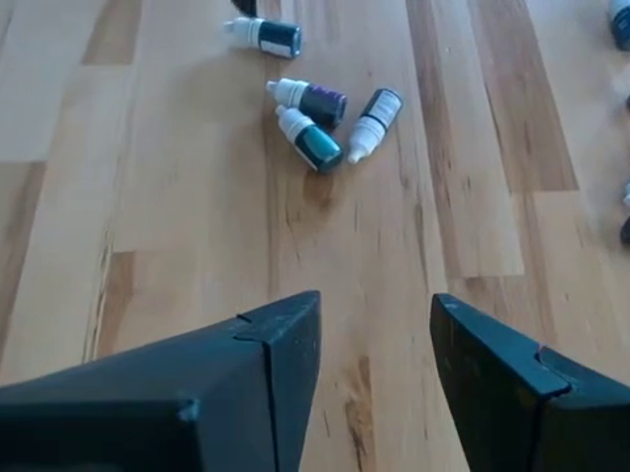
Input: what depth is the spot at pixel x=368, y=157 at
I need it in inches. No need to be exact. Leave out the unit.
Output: 10
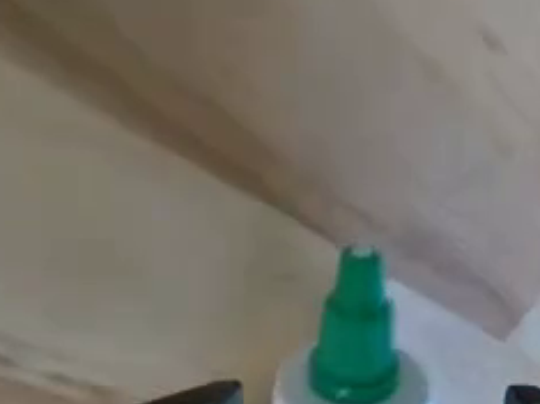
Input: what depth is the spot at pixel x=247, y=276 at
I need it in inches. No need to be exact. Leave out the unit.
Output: 5
